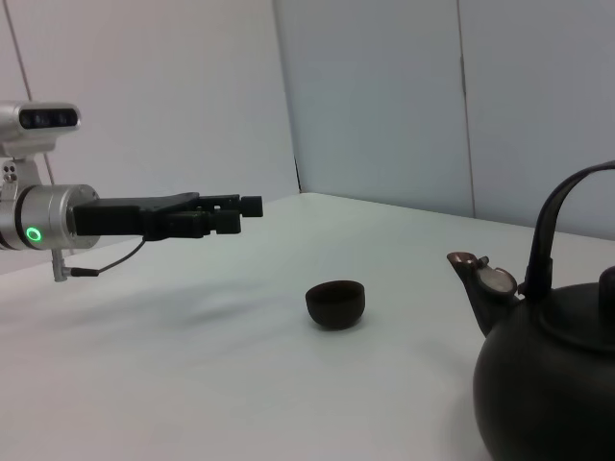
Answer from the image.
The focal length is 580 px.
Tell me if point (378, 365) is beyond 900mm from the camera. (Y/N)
N
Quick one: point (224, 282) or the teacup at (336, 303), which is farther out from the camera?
point (224, 282)
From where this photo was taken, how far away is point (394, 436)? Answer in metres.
0.34m
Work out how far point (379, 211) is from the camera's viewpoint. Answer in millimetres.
861mm
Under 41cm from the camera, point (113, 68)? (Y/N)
N
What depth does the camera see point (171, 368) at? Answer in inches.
18in
